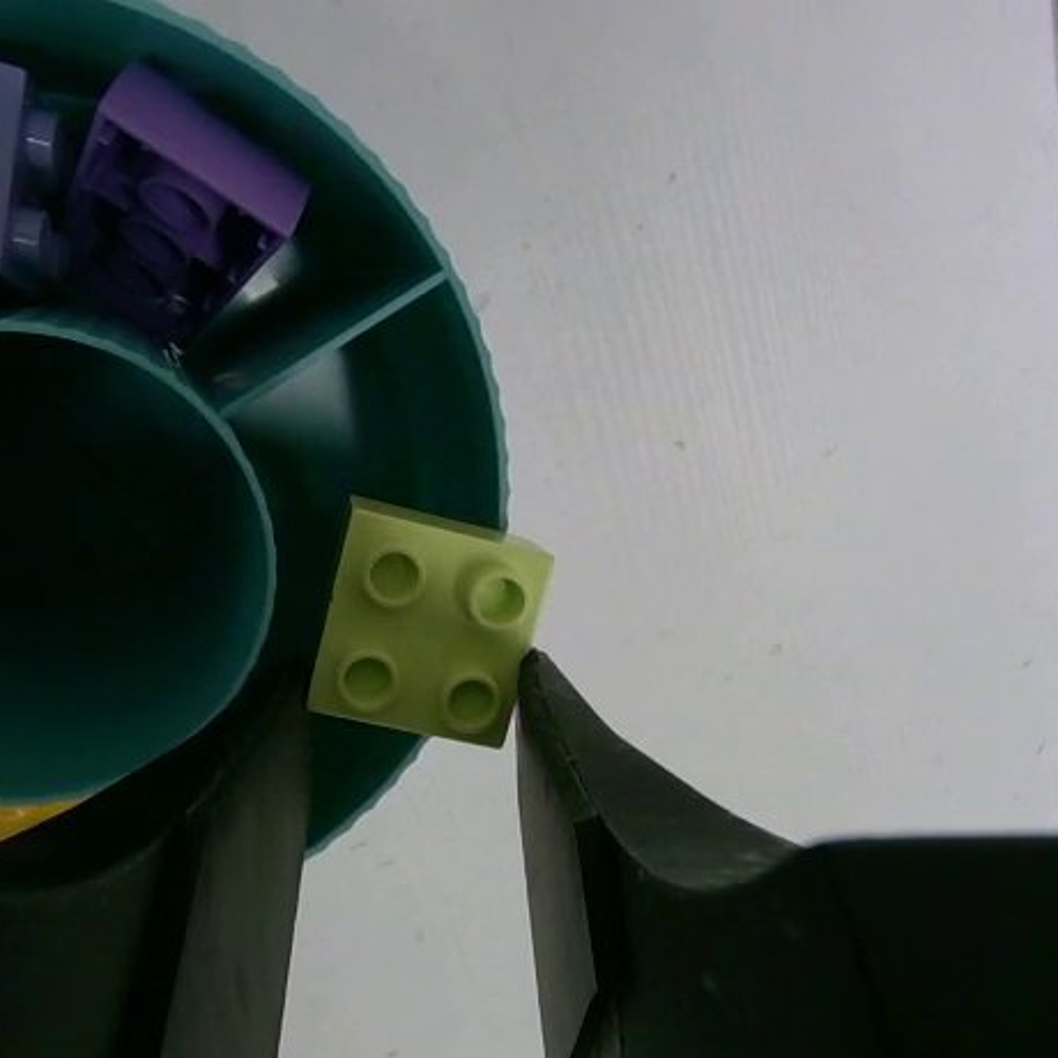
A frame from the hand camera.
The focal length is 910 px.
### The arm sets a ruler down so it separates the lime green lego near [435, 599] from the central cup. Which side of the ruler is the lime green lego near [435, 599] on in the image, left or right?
right

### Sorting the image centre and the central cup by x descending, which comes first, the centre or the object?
the centre

